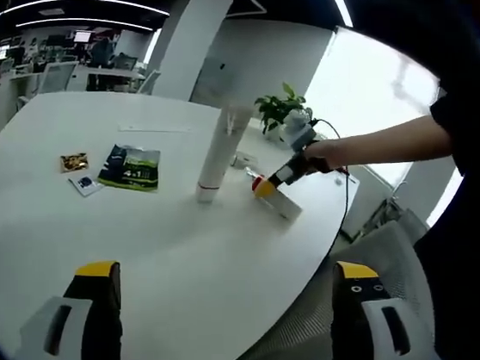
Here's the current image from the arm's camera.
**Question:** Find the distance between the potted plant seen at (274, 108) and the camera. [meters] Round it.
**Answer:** 0.99 meters

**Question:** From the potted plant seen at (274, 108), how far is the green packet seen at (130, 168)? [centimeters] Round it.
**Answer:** 92 centimeters

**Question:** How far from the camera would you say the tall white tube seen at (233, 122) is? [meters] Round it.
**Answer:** 0.27 meters

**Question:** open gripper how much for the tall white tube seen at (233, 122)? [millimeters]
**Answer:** 41 millimeters

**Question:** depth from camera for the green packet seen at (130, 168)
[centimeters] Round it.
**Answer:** 33 centimeters

